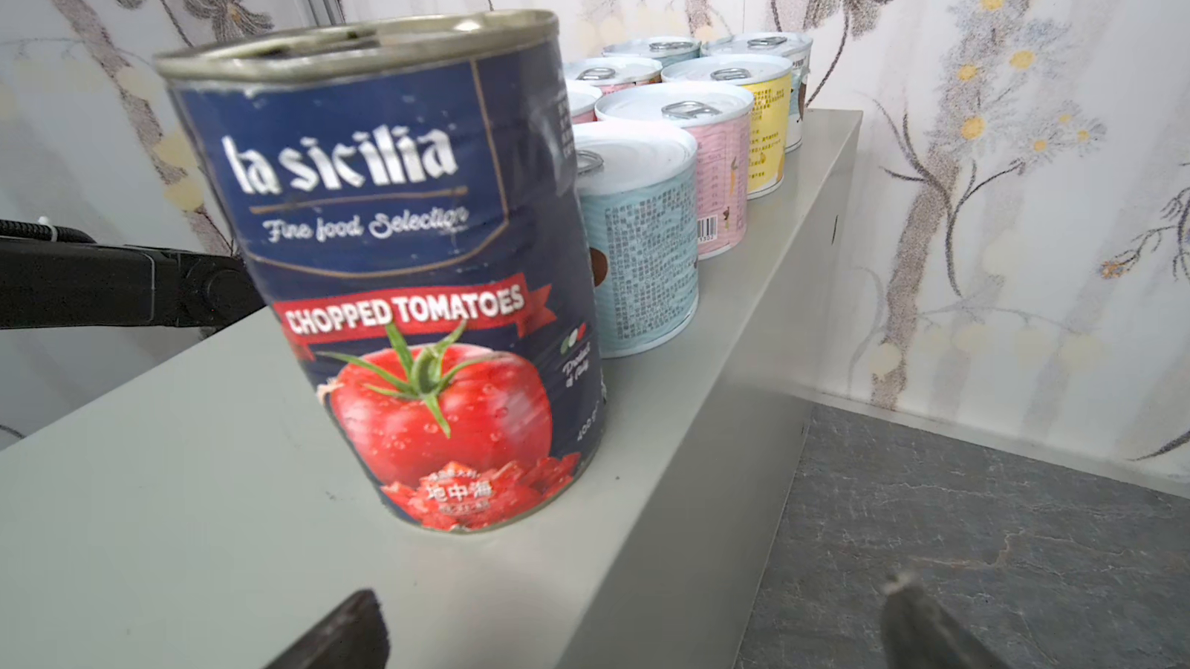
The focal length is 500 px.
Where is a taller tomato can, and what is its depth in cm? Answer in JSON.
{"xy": [384, 140], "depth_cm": 8.1}
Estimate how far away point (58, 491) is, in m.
0.156
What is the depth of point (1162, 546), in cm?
47.8
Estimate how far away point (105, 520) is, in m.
0.146
